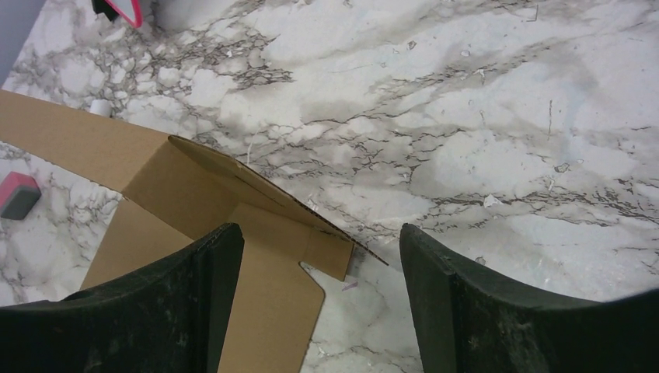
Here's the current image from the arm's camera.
### Is the pink eraser leftwards compared to the claw?
Yes.

### Which side of the fingers is the box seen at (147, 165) on, and how far over, in mm?
66 millimeters left.

### If the end effector travels 100 millimeters straight along where it's pointed, does it stop short of the pink eraser?
Yes.

### Could you estimate how far the box is from the camera, in mm?
130 millimeters.

